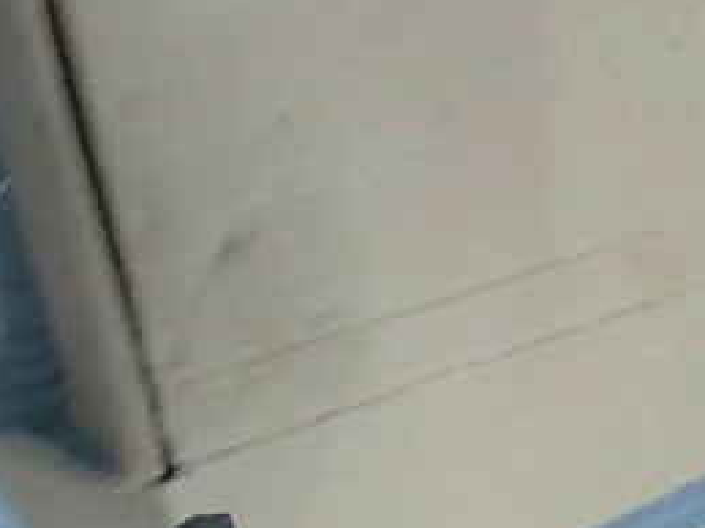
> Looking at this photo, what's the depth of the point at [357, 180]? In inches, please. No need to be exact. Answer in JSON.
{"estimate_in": 8}
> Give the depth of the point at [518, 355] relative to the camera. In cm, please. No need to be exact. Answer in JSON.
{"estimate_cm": 23}
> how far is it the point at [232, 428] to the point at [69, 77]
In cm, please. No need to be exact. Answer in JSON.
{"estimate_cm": 7}
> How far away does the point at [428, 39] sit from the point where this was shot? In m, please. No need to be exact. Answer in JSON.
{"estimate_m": 0.21}
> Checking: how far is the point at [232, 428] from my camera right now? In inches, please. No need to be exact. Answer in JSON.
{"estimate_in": 8}
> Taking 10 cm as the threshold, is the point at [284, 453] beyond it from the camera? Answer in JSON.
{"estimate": true}
